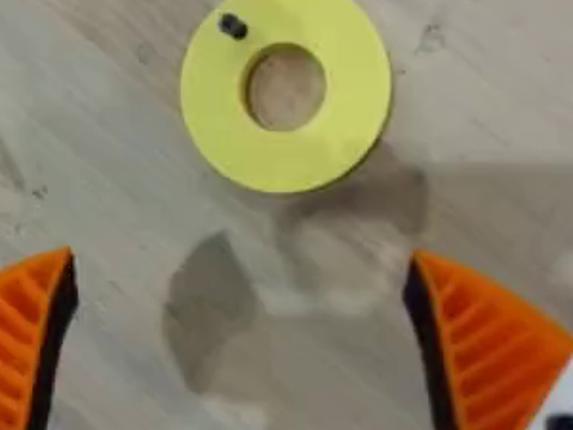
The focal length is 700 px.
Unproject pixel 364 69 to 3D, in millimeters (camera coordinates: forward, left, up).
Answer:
(299, -32, 61)

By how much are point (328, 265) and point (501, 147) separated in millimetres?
89

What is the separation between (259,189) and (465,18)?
0.11 metres

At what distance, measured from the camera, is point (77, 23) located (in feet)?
1.08

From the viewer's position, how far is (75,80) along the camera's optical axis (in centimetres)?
32.9

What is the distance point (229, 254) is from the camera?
1.057 feet

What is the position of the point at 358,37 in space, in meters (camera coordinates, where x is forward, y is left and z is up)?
(0.299, -0.029, 0.074)

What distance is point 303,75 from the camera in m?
0.31

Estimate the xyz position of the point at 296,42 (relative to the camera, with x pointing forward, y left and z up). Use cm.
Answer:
(30.2, -0.3, 7.3)

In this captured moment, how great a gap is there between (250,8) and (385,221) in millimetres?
110

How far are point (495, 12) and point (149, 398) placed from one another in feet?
0.77

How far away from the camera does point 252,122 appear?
12.00 inches

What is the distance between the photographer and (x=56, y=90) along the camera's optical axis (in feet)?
1.08

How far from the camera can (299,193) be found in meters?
0.31

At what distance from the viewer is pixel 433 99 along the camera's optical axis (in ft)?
1.02

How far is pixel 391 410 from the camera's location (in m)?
0.32

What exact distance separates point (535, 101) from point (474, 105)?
0.02 m

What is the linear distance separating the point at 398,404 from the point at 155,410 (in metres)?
0.11
